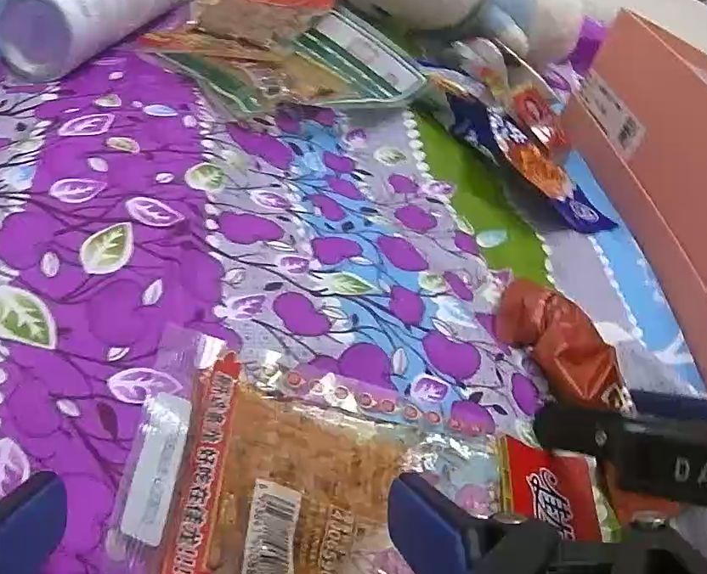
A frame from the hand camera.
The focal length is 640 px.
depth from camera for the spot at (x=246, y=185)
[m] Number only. 0.290
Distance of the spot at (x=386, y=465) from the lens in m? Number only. 0.203
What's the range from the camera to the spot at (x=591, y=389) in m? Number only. 0.250
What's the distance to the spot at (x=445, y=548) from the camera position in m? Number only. 0.112
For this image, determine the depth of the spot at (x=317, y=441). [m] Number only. 0.198
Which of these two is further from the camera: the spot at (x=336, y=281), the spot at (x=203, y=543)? spot at (x=336, y=281)
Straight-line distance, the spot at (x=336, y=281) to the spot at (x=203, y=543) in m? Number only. 0.128
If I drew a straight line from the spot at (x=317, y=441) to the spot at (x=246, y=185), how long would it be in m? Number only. 0.139
